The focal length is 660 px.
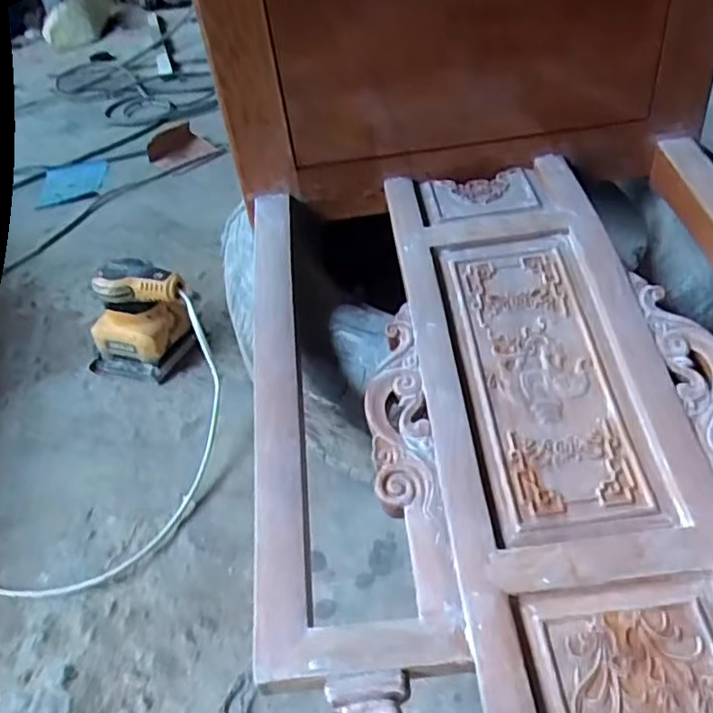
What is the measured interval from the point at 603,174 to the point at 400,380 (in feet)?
1.122

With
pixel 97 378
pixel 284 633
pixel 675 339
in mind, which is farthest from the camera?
pixel 97 378

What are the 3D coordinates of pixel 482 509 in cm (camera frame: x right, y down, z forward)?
(8.2, 9.9, 43.0)

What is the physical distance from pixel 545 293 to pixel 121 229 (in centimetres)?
78.5

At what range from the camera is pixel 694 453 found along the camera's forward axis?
43.6 cm

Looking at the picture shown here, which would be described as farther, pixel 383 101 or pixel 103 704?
pixel 383 101

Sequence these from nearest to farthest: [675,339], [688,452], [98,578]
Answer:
1. [688,452]
2. [675,339]
3. [98,578]

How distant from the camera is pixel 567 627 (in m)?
0.382

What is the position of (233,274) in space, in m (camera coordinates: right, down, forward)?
(-0.122, -0.082, 0.660)

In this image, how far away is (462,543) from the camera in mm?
416

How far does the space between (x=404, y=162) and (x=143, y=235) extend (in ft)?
1.909

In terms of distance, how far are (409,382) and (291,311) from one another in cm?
12.6

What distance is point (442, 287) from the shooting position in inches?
21.07

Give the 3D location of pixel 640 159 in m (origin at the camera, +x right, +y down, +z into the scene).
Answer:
(0.276, -0.191, 0.646)

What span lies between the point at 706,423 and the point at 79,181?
1092 millimetres

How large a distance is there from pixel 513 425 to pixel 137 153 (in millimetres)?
1016

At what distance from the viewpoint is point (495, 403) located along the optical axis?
0.480 meters

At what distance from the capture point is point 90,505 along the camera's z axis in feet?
2.245

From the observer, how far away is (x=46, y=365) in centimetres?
85.3

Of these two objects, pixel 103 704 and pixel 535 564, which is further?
pixel 103 704

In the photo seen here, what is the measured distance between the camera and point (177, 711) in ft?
1.772

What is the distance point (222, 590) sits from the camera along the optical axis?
612 millimetres
